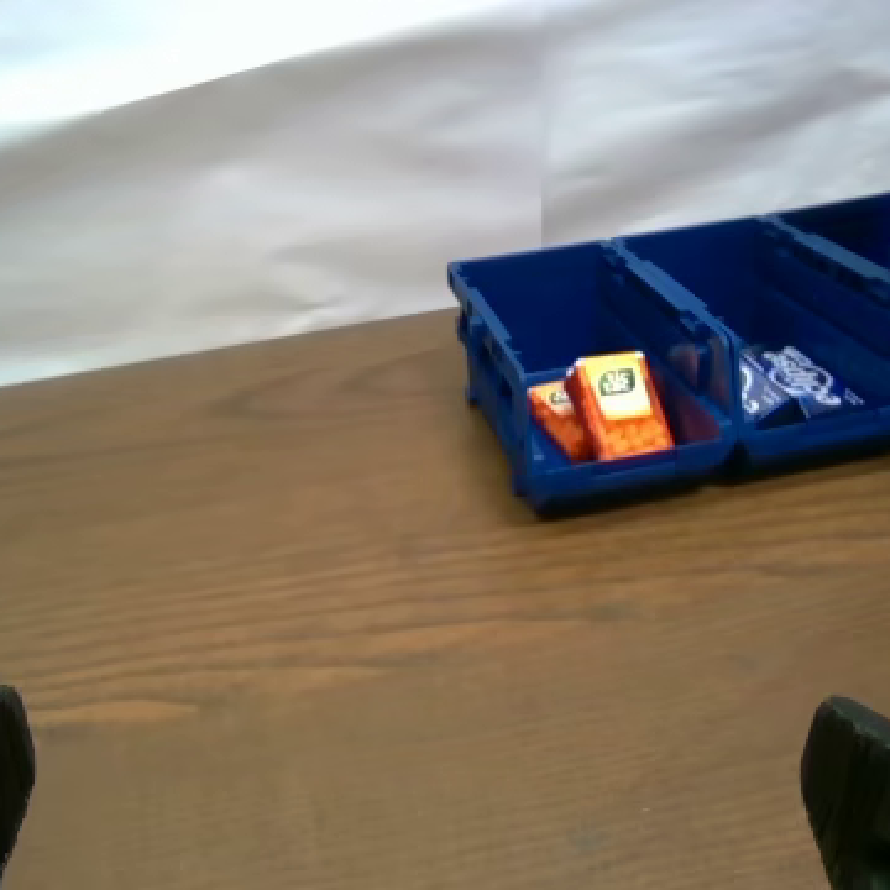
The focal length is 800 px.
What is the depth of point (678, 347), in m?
0.394
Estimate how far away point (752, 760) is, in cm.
27.1
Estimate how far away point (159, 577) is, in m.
0.392
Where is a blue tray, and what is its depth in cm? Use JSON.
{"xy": [804, 270], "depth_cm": 44.6}
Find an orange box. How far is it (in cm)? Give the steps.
Pixel: (611, 391)
Edges: (601, 357), (633, 453)
Apparent size = sqrt((633 - 601)^2 + (453 - 357)^2) = 101 px
True size ≈ 5.2 cm
Distance from the camera = focal length * true size / apparent size = 800 * 5.2 / 101 = 41.2 cm
